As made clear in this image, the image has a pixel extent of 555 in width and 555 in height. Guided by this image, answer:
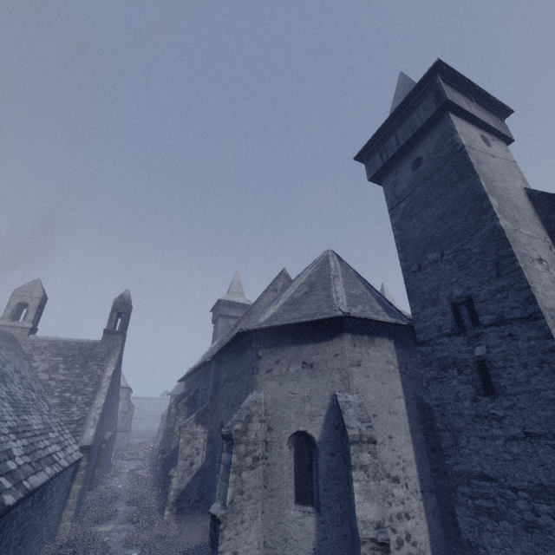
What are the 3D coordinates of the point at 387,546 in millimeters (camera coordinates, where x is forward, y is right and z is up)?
(5766, 2279, -5594)

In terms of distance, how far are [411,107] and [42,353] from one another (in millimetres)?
23566

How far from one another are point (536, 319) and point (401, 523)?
6065 mm

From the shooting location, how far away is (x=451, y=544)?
7.32 metres

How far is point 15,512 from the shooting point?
21.0ft

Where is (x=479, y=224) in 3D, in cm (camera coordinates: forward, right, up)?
(771, 563, 148)

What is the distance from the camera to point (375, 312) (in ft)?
32.3

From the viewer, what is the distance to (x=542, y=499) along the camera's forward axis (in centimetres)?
558

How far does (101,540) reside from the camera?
10.1m

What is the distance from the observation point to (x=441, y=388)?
789 centimetres

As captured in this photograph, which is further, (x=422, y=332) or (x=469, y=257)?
(x=422, y=332)

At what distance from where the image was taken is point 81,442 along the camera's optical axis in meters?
12.5

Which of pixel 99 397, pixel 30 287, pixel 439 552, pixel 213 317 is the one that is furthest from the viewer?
pixel 213 317

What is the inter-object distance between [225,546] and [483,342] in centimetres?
834

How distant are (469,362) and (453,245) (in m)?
3.36

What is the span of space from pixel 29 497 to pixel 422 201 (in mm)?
13896

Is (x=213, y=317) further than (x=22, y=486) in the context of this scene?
Yes

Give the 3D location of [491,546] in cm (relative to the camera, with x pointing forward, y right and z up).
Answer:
(621, 478, -603)

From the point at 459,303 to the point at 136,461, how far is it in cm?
3345

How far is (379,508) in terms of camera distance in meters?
6.17

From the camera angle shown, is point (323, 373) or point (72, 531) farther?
point (72, 531)

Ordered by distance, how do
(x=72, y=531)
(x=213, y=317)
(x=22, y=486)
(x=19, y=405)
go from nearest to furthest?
1. (x=22, y=486)
2. (x=19, y=405)
3. (x=72, y=531)
4. (x=213, y=317)

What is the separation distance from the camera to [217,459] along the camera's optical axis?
12445 millimetres
